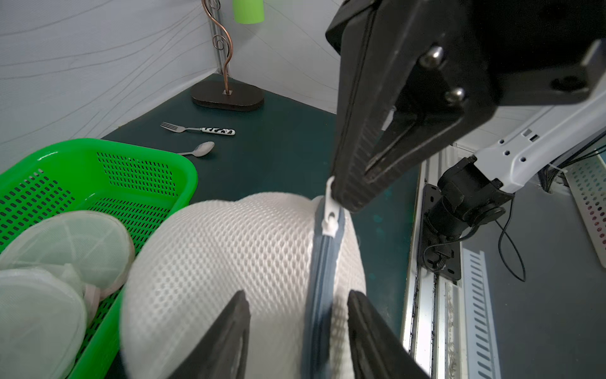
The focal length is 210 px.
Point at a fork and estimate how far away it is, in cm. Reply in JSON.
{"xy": [215, 130], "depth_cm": 54.4}
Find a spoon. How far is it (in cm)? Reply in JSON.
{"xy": [203, 149], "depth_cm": 48.6}
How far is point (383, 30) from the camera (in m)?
0.077
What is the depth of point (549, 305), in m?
0.353
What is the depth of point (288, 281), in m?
0.095
